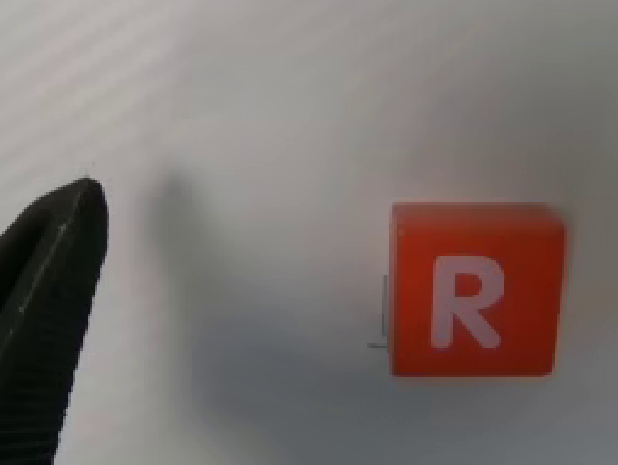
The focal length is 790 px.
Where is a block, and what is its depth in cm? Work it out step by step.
Pixel: (475, 305)
Edges: (390, 287), (560, 293)
Size in pixels = sqrt((560 - 390)^2 + (293 - 287)^2) = 170 px
Real size ≈ 3.0 cm
Depth = focal length * real size / size in pixels = 790 * 3.0 / 170 = 13.9 cm
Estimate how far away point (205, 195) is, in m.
0.148
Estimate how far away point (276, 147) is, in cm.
14.5
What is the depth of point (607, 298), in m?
0.155
